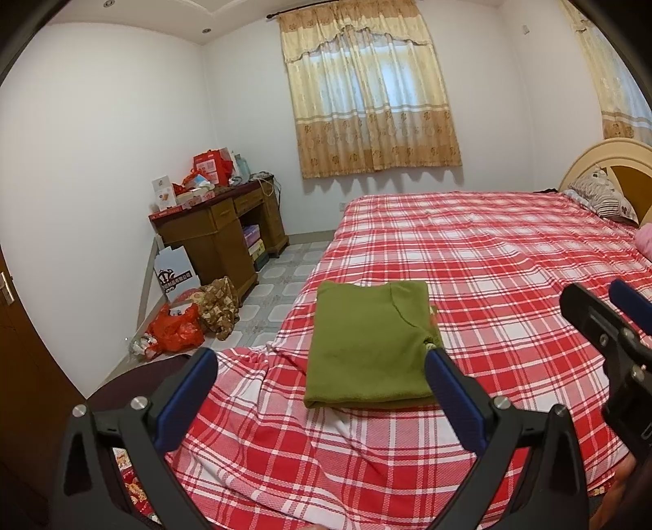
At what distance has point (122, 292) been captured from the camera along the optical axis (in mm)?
1193

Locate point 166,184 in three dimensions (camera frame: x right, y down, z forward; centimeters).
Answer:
(-102.2, -63.0, 137.6)

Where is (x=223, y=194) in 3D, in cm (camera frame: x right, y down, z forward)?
(-61.7, -54.5, 149.2)

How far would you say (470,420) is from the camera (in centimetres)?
6.2

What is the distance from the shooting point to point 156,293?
1.483m

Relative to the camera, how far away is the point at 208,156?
5.769ft

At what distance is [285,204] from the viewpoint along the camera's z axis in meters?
2.370

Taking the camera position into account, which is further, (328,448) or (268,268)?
(268,268)

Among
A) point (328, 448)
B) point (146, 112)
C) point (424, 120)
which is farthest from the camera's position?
point (424, 120)

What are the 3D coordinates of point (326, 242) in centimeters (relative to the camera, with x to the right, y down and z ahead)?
(7.9, -34.5, 241.4)

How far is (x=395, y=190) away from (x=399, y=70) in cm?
113.9

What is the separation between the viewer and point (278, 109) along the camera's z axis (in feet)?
6.274

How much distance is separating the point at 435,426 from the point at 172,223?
1747 millimetres

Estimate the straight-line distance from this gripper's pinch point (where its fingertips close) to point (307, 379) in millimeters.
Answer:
194

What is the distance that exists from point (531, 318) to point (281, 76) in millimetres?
2503

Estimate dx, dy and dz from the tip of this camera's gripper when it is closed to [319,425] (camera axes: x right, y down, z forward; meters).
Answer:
(0.002, 0.152, 0.146)

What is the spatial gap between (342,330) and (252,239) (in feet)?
5.763

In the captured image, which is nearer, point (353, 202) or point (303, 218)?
point (353, 202)

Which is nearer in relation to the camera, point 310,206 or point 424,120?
point 424,120

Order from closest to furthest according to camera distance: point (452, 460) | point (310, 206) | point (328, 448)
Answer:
point (452, 460) < point (328, 448) < point (310, 206)

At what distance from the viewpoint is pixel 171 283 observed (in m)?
1.540

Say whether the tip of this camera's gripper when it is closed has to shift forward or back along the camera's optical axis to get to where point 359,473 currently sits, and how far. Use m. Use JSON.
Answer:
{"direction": "forward", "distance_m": 0.085}

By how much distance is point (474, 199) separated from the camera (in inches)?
43.18

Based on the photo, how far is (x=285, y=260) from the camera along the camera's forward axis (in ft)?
7.241

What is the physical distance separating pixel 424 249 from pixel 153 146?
1.909 meters

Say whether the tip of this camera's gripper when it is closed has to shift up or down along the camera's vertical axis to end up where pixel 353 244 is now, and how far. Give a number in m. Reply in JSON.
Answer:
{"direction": "up", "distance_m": 0.138}

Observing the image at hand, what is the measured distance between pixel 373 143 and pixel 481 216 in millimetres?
1373
